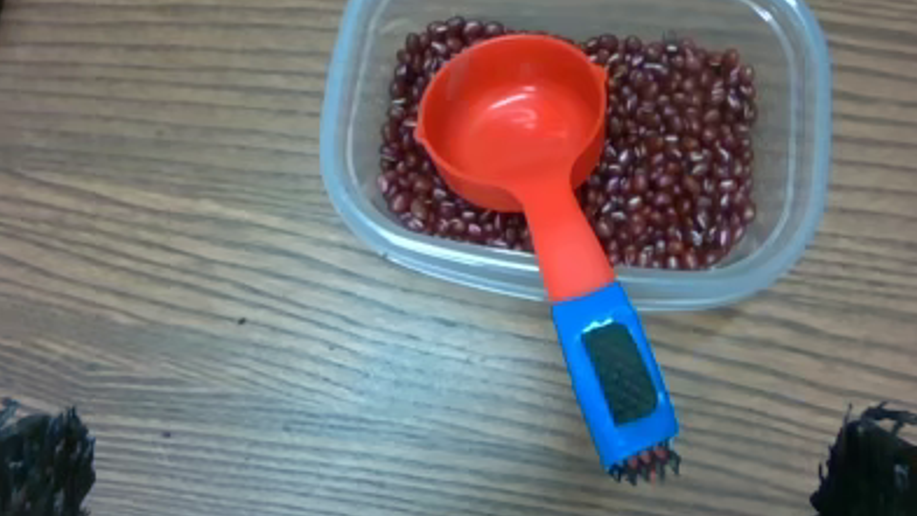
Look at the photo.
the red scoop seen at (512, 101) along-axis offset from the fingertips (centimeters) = 19.8
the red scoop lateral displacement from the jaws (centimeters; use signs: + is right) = 1.7
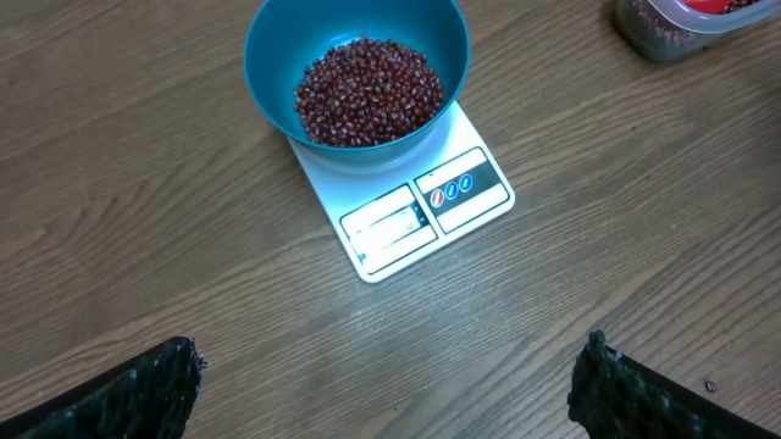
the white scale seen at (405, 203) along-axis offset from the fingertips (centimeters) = 24.5
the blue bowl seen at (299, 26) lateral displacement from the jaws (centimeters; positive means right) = -7.8
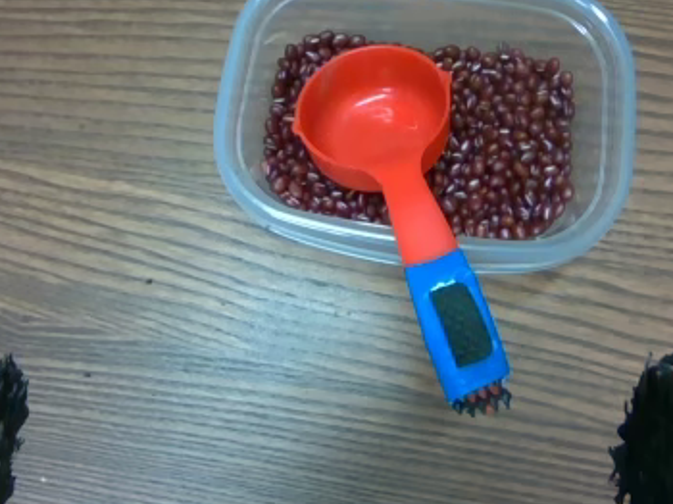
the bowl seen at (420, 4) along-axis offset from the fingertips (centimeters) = 20.2
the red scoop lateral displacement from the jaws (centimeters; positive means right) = 2.0
